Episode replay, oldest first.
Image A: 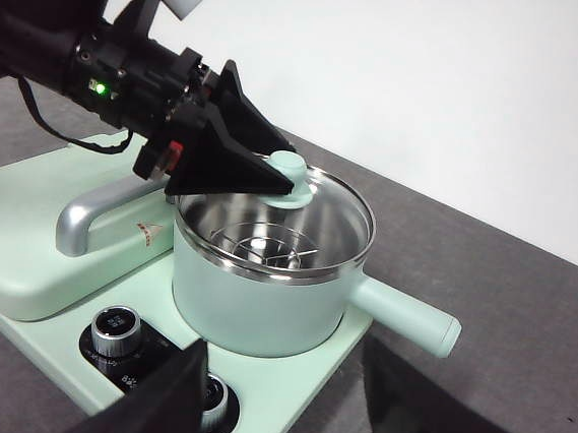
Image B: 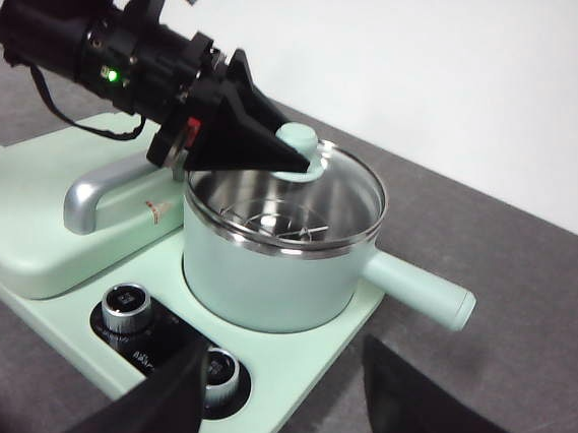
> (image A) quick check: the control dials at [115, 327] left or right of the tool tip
left
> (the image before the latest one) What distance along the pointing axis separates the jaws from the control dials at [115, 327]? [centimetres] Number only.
18.1
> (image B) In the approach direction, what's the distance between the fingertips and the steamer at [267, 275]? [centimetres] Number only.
18.3
